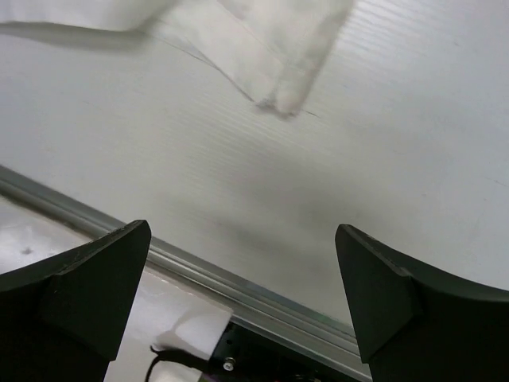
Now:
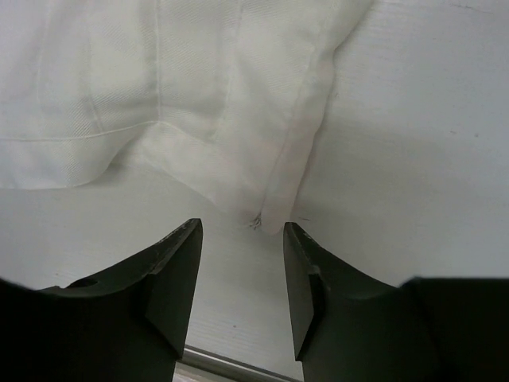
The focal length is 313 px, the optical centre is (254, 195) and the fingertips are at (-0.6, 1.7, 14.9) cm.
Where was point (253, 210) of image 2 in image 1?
[269, 89]
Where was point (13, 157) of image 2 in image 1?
out of view
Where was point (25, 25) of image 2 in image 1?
out of view
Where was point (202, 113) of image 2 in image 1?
out of view
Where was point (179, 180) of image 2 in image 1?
[204, 54]
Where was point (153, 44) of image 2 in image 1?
out of view
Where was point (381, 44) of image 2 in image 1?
out of view
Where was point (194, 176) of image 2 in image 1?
[220, 51]
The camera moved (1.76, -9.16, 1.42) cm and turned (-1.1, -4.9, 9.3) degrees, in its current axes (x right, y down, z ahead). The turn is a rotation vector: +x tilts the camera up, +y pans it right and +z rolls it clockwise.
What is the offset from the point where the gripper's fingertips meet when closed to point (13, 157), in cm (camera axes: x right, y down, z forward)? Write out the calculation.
Match in image 1: out of view, so can't triangulate
Depth ≈ 20.1 cm
Right of the camera ≈ -15.8 cm
Down from the camera ≈ -2.5 cm
Offset = (right, down, depth) − fingertips = (-15.8, -2.5, 20.1) − (-0.6, 1.7, 14.9) = (-15.2, -4.2, 5.2) cm
Would the fingertips close on that exact spot? no
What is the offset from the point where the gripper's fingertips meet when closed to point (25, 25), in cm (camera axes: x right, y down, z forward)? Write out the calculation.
Match in image 1: out of view, so can't triangulate
Depth ≈ 18.6 cm
Right of the camera ≈ -13.9 cm
Down from the camera ≈ -10.3 cm
Offset = (right, down, depth) − fingertips = (-13.9, -10.3, 18.6) − (-0.6, 1.7, 14.9) = (-13.3, -12.0, 3.7) cm
Would the fingertips close on that exact spot? no
